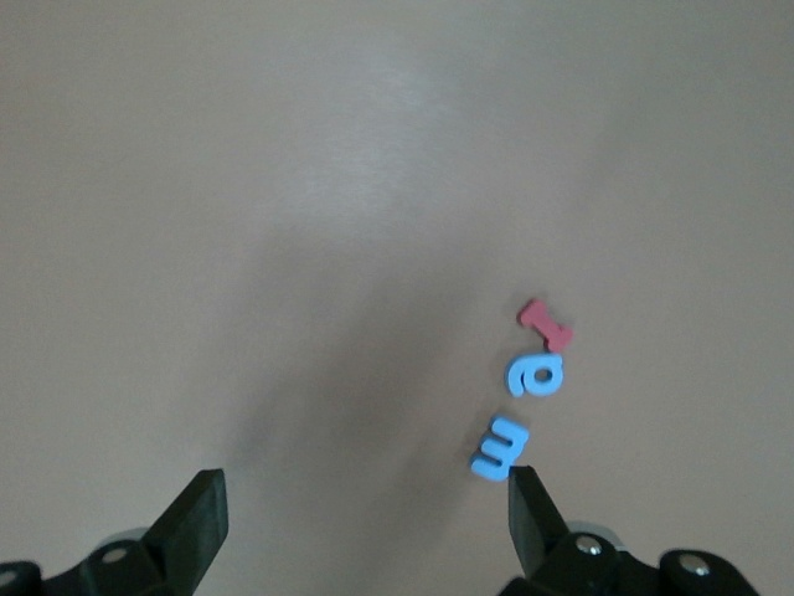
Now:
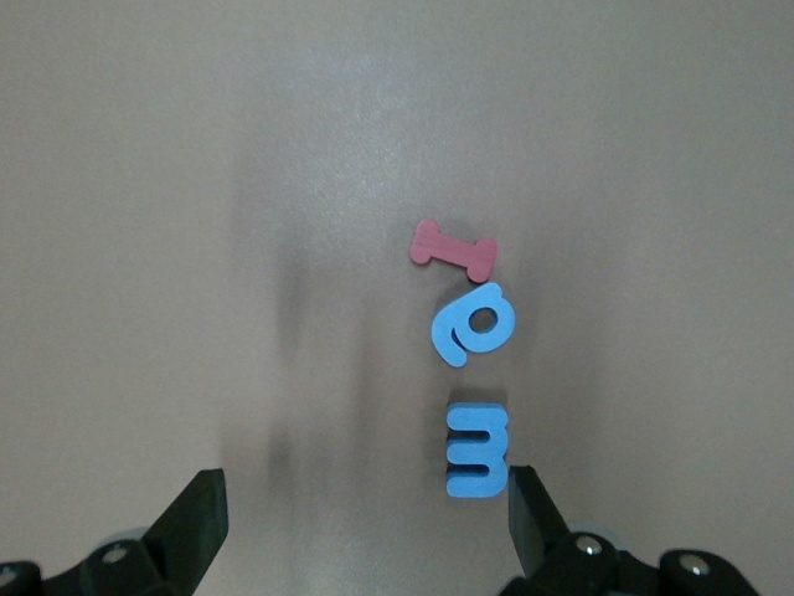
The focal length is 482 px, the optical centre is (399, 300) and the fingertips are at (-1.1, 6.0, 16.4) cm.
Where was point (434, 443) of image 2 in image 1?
[473, 434]
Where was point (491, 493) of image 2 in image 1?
[497, 478]
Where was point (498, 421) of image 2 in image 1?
[522, 437]
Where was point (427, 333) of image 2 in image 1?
[504, 366]
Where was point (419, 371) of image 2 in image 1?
[488, 388]
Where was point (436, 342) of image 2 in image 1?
[509, 376]
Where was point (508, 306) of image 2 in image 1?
[561, 374]
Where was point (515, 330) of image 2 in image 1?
[559, 390]
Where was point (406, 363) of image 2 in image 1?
[483, 378]
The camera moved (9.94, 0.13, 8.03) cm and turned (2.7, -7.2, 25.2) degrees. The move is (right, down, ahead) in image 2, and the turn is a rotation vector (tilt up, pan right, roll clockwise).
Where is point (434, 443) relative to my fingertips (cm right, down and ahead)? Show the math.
Same point in image 1: (473, 434)
Lens distortion: small
Corrected for the turn = (473, 434) rotated by (-2.7, 7.2, -25.2) degrees = (594, 403)
Shift in x = 594 - 434 = 160 px
Pixels from centre = 594 - 399 = 195 px
Depth = (focal length * move right - pixels from centre * move ahead) / shift = (482 * 9.94 - 195 * 8.03) / 160 = (4791.08 - 1565.85) / 160 = 3225.23 / 160 = 20.2 cm
Right of the camera = (x - centre x) * depth / focal length = (434 - 399) * 20.2 / 482 = 1.5 cm
Down from the camera = (y - centre y) * depth / focal length = (443 - 300) * 20.2 / 482 = 6.0 cm
From the fingertips = (right, down, depth) - fingertips = (1.5, 6.0, 20.2) - (-1.1, 6.0, 16.4) = (2.6, 0.0, 3.8) cm
Between the fingers? no
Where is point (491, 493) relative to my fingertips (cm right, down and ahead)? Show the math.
Same point in image 1: (497, 478)
Lens distortion: small
Corrected for the turn = (497, 478) rotated by (-2.7, 7.2, -25.2) degrees = (639, 436)
Shift in x = 639 - 491 = 148 px
Pixels from centre = 639 - 399 = 240 px
Depth = (focal length * move right - pixels from centre * move ahead) / shift = (482 * 9.94 - 240 * 8.03) / 148 = (4791.08 - 1927.2) / 148 = 2863.88 / 148 = 19.4 cm
Right of the camera = (x - centre x) * depth / focal length = (491 - 399) * 19.4 / 482 = 3.7 cm
Down from the camera = (y - centre y) * depth / focal length = (493 - 300) * 19.4 / 482 = 7.8 cm
From the fingertips = (right, down, depth) - fingertips = (3.7, 7.8, 19.4) - (-1.1, 6.0, 16.4) = (4.8, 1.8, 3.0) cm
Between the fingers? no
